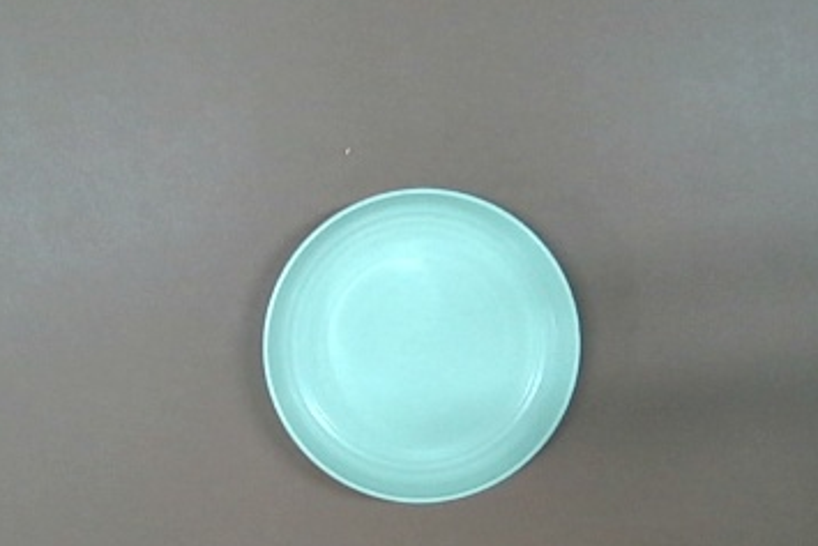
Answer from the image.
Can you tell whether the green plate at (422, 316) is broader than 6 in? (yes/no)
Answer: yes
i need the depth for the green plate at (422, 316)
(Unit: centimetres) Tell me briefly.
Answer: From where the picture was taken, the green plate at (422, 316) is about 53.2 cm away.
